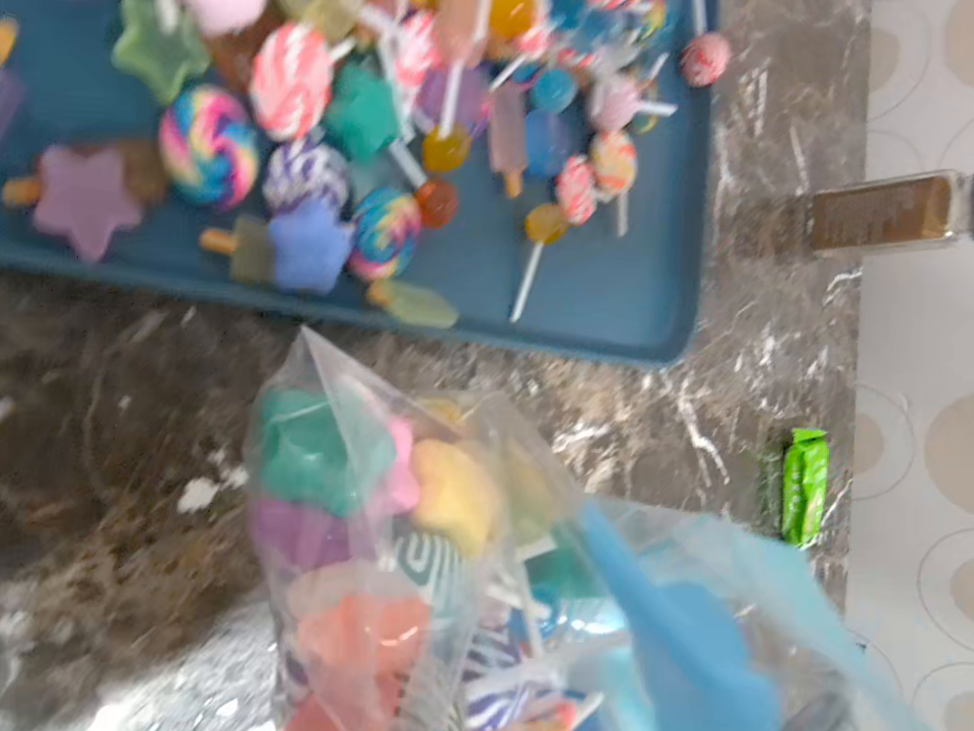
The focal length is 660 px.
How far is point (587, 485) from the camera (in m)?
0.300
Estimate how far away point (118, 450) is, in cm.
16.1
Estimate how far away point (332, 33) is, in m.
0.169
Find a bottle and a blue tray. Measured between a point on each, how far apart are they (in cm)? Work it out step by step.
Bottle: pixel (940, 206), depth ~ 41.6 cm
Blue tray: pixel (625, 313), depth ~ 30.5 cm
Gap in the image plane ~ 24.8 cm
Depth gap = 41.6 - 30.5 = 11.1 cm
Straight-line distance = sqrt(gap in the image plane**2 + depth gap**2) = sqrt(24.8**2 + 11.1**2) = 27.2 cm
